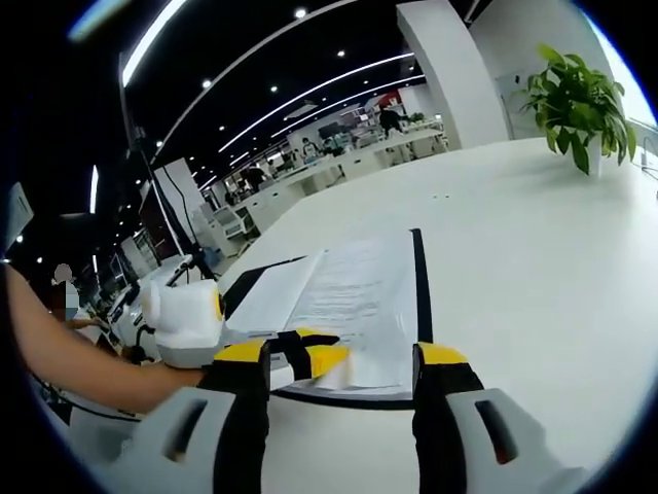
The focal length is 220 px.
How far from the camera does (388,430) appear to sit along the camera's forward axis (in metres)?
0.13

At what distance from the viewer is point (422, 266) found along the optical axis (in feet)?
0.99

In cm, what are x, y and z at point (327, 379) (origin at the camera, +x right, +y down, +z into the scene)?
(-1.0, 12.9, 19.3)

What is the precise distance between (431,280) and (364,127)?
5.22 m

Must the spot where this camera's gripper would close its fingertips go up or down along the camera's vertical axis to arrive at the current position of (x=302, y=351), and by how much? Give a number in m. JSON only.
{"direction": "down", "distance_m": 0.032}

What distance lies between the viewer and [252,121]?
4.46 metres

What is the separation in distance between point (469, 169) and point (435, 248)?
44.8cm

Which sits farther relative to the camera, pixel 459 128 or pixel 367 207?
pixel 459 128

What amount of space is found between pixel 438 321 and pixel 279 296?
0.28 metres

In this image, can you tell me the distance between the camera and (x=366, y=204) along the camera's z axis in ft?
2.12

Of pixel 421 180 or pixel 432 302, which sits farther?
pixel 421 180

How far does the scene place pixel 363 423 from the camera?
14.9cm

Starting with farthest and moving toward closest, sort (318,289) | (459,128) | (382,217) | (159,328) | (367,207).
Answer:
(459,128), (367,207), (382,217), (318,289), (159,328)

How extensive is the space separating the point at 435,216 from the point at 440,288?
210 mm

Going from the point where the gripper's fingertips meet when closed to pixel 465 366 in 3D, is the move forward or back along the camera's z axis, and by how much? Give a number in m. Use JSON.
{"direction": "back", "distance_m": 0.054}

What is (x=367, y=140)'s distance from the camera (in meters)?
3.84

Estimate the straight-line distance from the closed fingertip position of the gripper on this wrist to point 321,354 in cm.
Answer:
7.9

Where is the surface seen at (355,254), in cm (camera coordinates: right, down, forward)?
(3.2, 0.5, 39.1)

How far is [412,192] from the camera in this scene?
57.6 centimetres

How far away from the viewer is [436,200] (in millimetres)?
473

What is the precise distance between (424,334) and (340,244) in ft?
1.01

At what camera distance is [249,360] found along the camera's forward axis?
0.262 ft

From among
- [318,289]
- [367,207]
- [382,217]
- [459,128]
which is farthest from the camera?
[459,128]

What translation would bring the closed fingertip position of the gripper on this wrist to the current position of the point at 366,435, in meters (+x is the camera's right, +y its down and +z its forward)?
(0.021, 0.098, 0.011)

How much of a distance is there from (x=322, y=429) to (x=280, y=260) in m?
0.44

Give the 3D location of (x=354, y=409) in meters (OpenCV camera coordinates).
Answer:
(0.016, 0.148, 0.166)
